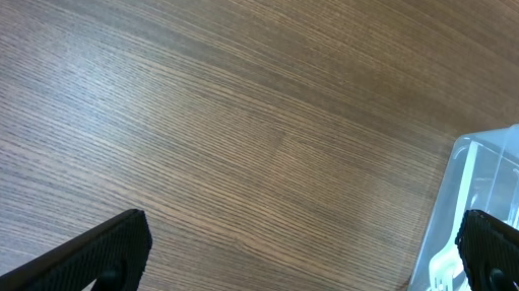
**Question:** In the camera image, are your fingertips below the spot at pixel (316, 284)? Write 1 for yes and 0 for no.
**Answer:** 0

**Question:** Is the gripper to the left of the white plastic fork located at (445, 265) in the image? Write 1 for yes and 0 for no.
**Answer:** 1

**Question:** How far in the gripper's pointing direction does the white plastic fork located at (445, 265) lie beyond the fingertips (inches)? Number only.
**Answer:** 5.7

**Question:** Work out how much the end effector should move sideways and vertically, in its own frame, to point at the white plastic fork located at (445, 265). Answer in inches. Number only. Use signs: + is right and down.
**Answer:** [5.2, 7.8]

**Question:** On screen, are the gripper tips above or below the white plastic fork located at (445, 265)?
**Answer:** above

